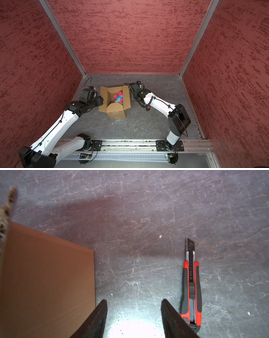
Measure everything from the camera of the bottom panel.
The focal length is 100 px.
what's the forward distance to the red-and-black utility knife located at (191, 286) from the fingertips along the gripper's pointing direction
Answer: Something like 9 cm.
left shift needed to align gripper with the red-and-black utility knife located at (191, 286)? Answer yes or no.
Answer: No
